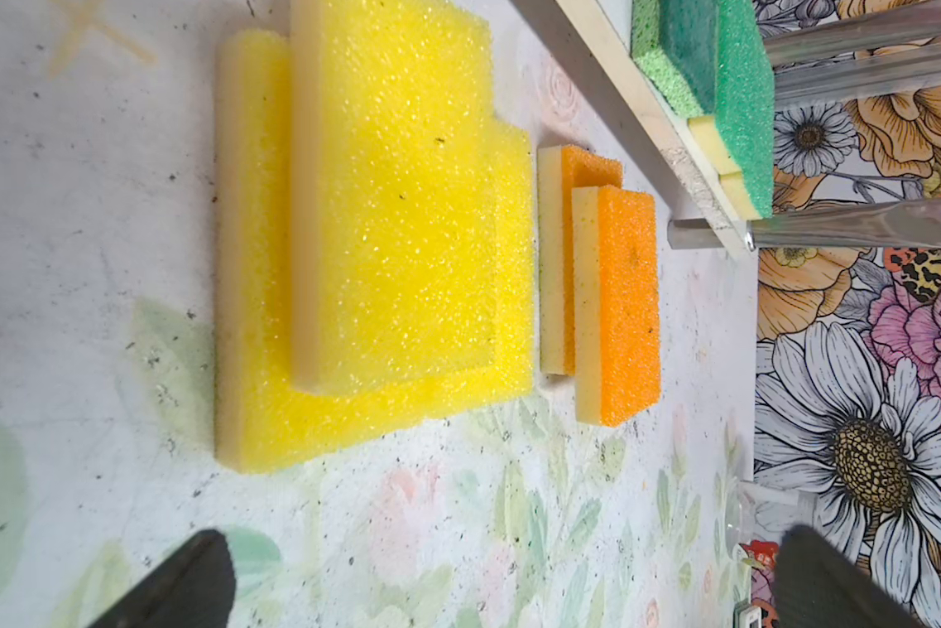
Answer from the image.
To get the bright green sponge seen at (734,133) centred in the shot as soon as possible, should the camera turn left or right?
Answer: right
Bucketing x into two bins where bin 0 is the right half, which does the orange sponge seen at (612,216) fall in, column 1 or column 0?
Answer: column 0
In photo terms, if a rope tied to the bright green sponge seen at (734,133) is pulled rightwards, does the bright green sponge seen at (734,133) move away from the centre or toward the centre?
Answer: away from the centre
